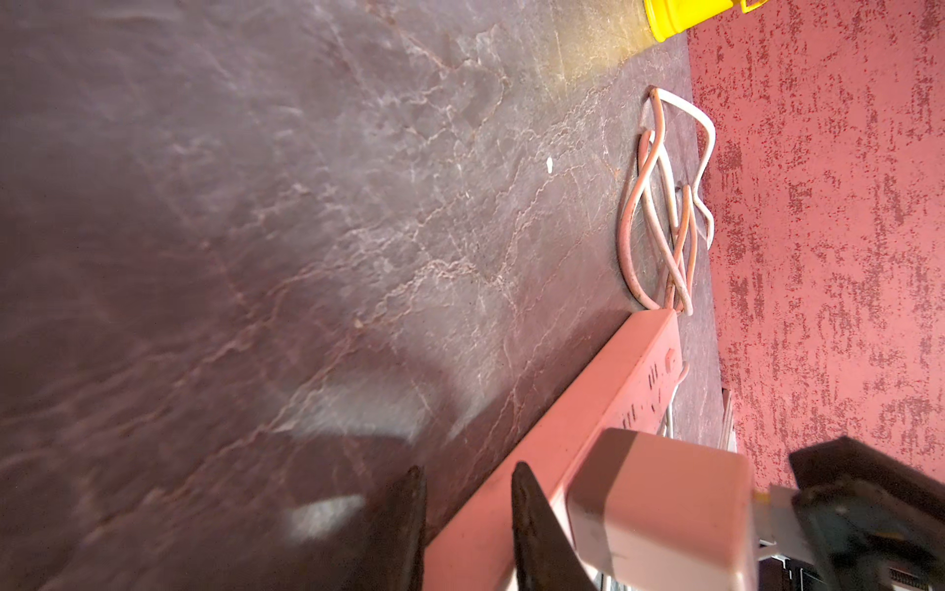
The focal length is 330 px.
Is the pink power strip sitting left or right of the fingertips?
Answer:
Pretty sure it's right.
How far is the pink power strip in front of your fingers, counting only the gripper's forward direction?
Answer:
52 mm from the fingertips.
